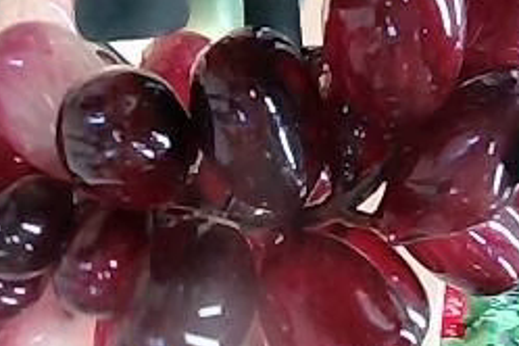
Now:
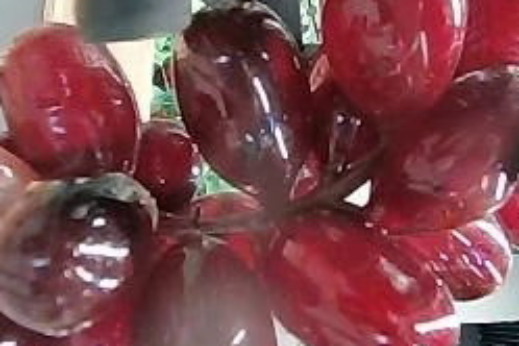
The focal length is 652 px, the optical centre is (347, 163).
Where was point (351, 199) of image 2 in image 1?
moved
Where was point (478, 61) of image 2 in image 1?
moved
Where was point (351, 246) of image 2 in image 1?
moved
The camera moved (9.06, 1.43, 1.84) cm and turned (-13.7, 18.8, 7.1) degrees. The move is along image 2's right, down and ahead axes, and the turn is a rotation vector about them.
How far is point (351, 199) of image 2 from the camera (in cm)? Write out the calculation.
In image 1: it moved, so can't triangulate
Depth: about 11.1 cm
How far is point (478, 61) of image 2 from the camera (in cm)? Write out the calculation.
In image 1: it moved, so can't triangulate
Depth: about 12.1 cm
